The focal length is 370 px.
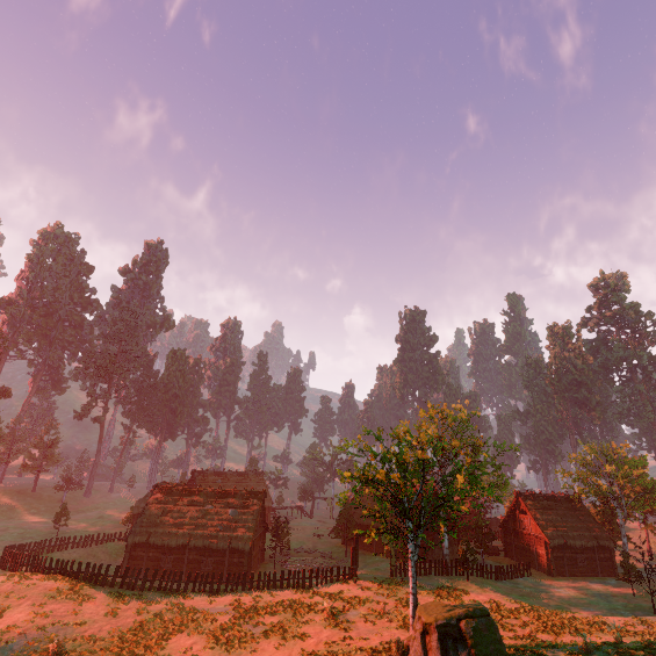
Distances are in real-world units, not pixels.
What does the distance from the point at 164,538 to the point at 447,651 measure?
105 ft

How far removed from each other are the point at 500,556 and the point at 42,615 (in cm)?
4850

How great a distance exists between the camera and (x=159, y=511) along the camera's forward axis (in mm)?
39857

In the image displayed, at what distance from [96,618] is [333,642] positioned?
13957 millimetres

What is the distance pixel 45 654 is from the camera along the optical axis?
18.7 m

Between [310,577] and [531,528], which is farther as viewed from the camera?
[531,528]

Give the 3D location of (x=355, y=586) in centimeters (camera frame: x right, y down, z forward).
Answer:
(226, 2104, 3079)

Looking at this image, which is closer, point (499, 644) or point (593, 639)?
point (499, 644)

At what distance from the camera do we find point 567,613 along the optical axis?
89.6 feet

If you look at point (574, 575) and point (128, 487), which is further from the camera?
point (128, 487)

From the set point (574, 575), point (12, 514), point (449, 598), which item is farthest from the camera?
point (12, 514)

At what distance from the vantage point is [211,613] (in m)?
24.1

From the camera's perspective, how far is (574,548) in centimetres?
4207

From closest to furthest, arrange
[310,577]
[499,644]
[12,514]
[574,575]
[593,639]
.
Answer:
[499,644] → [593,639] → [310,577] → [574,575] → [12,514]

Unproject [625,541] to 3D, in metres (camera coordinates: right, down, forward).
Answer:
(34.70, 24.96, 44.07)

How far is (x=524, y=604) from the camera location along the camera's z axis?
2935 cm

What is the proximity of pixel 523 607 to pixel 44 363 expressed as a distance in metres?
86.8

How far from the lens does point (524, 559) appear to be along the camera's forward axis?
45.0m

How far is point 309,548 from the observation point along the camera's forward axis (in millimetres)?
50220

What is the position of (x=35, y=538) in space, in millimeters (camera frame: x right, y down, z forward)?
(-34038, 24461, 43998)

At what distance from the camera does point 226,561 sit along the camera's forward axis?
3688cm

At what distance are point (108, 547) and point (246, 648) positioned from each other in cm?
3126

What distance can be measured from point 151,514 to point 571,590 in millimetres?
42467
